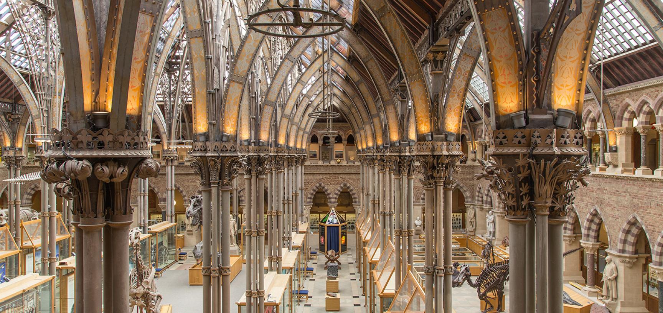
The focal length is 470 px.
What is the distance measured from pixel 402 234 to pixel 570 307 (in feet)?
13.9

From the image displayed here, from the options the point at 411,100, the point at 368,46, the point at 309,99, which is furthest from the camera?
the point at 309,99

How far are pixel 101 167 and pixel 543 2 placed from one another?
380 cm

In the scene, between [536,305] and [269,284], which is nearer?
[536,305]

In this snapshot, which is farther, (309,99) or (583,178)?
(309,99)

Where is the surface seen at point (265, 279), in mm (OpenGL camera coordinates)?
(-1883, -3529, -13320)

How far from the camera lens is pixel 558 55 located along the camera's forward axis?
3863 mm

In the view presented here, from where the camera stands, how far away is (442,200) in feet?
29.6

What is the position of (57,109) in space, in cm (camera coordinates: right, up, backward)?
(-832, 144, -1413)

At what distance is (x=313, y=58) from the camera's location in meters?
17.4

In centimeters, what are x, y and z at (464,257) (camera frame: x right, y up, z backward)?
(642, -487, -2253)

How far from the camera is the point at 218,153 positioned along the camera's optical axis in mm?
8055

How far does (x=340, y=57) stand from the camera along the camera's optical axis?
51.4ft

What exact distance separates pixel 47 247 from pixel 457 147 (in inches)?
524

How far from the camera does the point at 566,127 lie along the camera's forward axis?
3.91 meters

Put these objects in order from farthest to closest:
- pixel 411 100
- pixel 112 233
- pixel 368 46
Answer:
pixel 368 46 > pixel 411 100 > pixel 112 233

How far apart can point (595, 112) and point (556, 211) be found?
14.5m

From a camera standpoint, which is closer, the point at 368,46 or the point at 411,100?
the point at 411,100

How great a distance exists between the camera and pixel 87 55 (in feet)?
12.3

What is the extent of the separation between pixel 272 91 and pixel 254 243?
401 centimetres

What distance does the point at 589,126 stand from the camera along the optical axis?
1697cm

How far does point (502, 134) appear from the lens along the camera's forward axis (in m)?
4.02

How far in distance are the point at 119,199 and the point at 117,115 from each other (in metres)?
0.70
